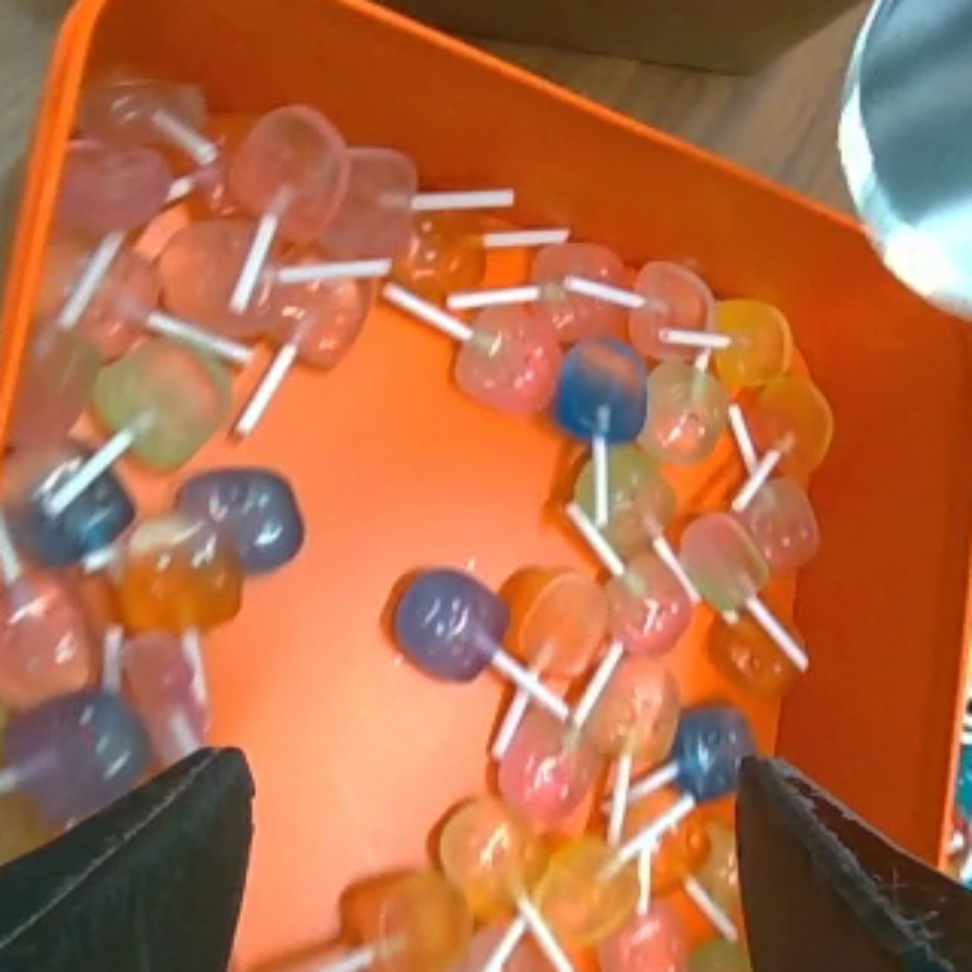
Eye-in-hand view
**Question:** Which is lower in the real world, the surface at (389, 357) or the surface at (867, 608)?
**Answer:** the surface at (389, 357)

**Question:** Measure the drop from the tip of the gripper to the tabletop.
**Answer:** around 9.3 centimeters

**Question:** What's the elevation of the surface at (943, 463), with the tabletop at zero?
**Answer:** around 4.9 centimeters

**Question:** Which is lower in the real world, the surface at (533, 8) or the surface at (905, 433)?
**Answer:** the surface at (533, 8)

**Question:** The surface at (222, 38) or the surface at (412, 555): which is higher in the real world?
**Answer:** the surface at (222, 38)

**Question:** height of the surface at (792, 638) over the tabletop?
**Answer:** around 1.6 centimeters

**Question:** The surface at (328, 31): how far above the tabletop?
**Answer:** around 4.9 centimeters

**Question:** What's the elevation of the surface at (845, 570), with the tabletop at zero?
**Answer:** around 2.1 centimeters

